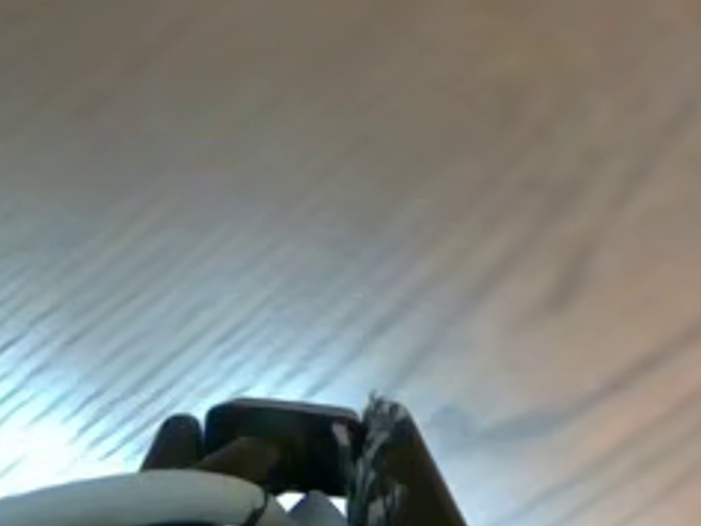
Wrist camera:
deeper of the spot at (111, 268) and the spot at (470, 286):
spot at (470, 286)
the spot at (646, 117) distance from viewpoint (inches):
12
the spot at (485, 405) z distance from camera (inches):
12
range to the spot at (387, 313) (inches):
11
